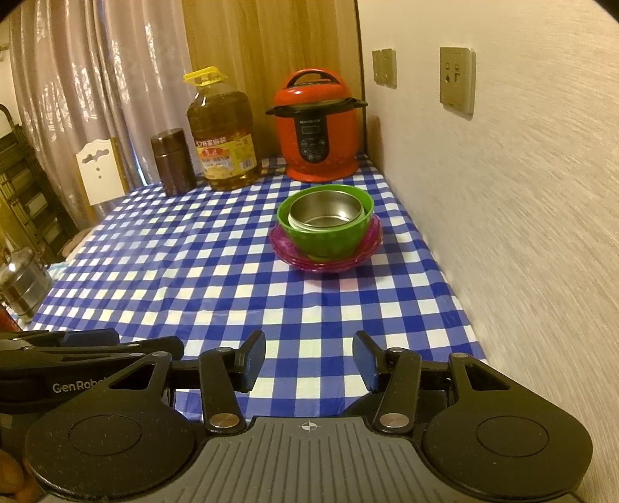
1. Depth of pixel (378, 241) from the viewer?
Roughly 437 millimeters
2. Depth of pixel (339, 96) from the viewer?
Roughly 621 millimeters
3. Depth of pixel (158, 127) from the viewer?
Roughly 1566 millimeters
4. Depth of pixel (538, 195) from the viewer?
Roughly 197 millimeters
5. Depth of pixel (444, 70) from the viewer?
Roughly 297 millimeters
